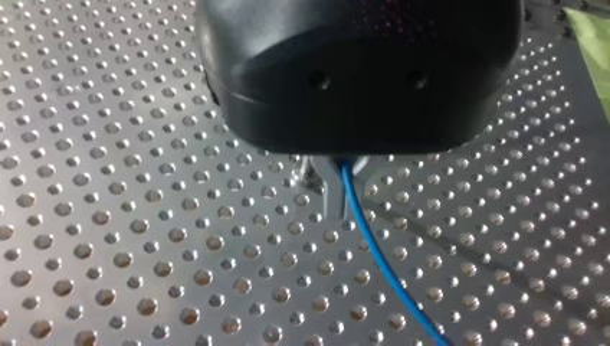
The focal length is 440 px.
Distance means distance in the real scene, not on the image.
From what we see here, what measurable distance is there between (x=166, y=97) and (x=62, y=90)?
63 millimetres

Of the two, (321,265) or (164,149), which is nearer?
(321,265)

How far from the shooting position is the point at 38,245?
0.217 m

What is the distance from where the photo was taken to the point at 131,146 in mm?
260

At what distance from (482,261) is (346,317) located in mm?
91

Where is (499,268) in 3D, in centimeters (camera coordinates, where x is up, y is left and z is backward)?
(-4.7, -10.9, -25.1)

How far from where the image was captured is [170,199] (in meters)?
0.243

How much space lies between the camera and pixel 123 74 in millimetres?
293

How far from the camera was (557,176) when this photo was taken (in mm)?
302

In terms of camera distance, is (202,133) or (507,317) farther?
(202,133)

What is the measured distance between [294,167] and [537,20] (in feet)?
1.015

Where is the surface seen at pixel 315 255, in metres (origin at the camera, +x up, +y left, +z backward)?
(-0.038, -0.003, -0.237)

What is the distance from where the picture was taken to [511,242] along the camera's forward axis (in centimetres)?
26.3

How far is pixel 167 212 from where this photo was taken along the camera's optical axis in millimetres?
239

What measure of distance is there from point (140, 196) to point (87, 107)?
3.01 inches

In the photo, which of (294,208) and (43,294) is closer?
(43,294)

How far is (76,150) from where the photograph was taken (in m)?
0.252
